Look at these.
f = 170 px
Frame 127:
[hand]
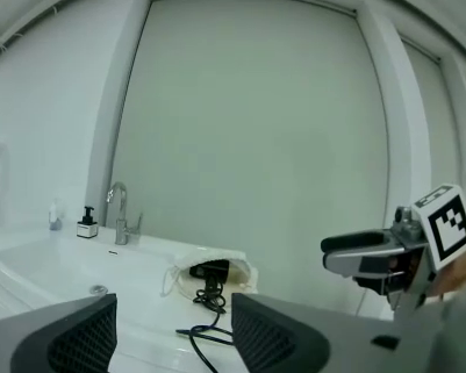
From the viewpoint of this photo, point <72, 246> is 49.9 cm away.
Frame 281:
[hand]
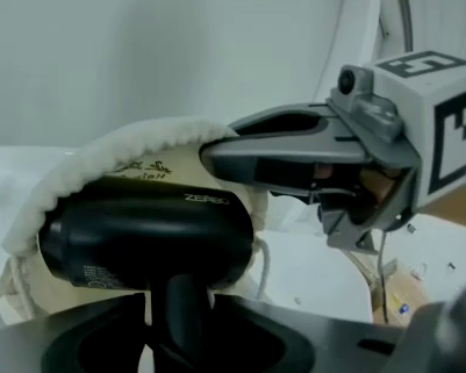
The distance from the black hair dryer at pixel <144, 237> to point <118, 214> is 2.0 cm.
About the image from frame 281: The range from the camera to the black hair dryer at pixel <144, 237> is 8.4 cm.
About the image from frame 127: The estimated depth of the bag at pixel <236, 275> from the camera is 45.7 cm.
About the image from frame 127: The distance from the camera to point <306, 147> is 89.6 cm.
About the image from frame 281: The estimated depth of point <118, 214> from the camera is 8.1 cm.
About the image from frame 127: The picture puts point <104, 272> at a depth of 50.1 cm.
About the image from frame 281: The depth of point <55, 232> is 6.4 cm.
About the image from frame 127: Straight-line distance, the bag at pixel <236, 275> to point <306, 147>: 71.4 cm.
